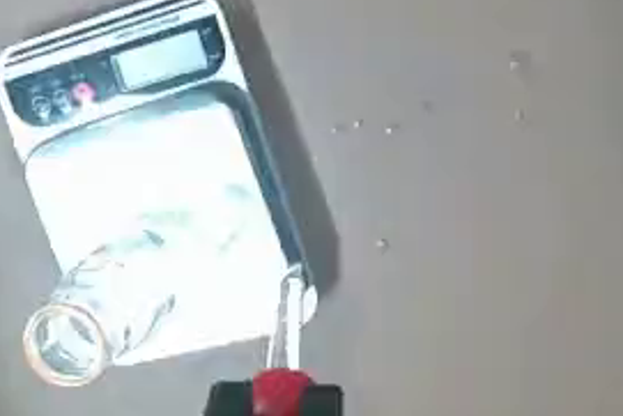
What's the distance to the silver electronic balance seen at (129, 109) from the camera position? around 19.9 inches
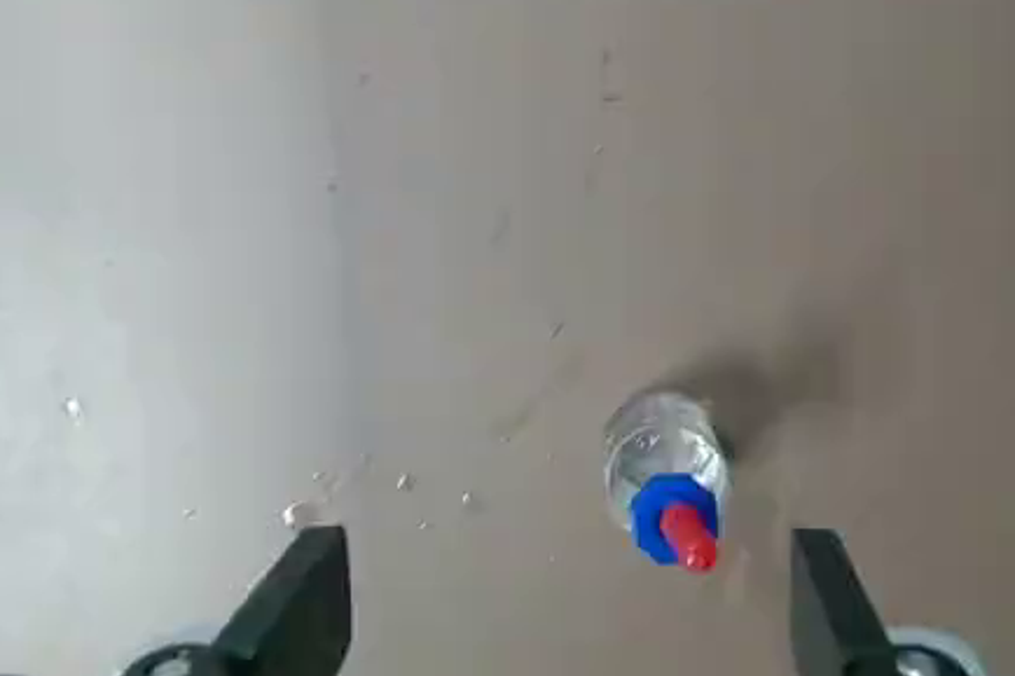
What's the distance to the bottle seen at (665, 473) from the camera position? around 14.4 inches
